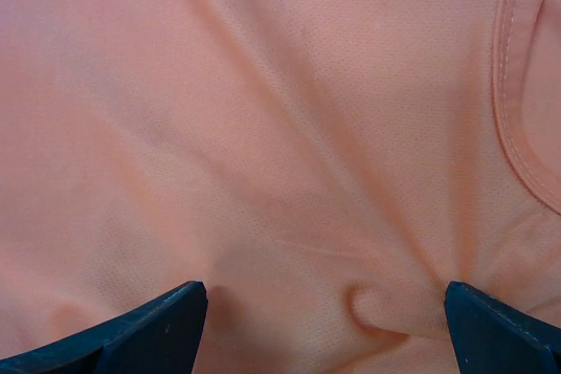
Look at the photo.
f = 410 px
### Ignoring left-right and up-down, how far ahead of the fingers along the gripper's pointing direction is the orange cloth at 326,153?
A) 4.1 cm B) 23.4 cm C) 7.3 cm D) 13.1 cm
A) 4.1 cm

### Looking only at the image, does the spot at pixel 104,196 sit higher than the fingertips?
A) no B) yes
B) yes

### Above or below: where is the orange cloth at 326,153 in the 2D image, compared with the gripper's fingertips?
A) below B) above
B) above

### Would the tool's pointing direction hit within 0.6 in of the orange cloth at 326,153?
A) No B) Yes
A) No

